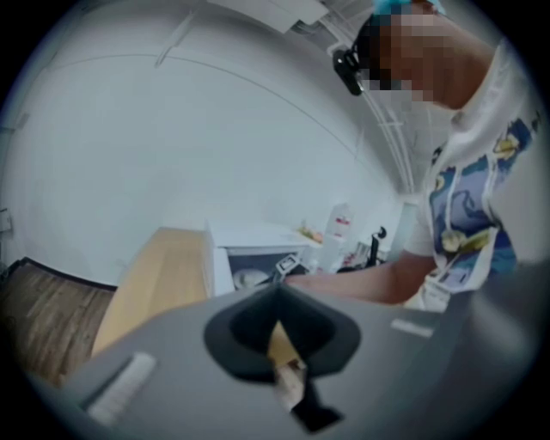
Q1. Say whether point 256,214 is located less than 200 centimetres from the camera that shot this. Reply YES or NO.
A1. YES

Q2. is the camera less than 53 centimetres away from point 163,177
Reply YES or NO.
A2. NO

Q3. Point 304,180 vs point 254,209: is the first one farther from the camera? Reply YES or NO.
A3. YES

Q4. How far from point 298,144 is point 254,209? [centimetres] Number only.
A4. 80

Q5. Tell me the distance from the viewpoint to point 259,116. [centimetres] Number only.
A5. 95

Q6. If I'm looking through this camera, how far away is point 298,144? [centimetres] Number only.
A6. 120

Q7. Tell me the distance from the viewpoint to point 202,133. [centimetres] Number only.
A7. 78

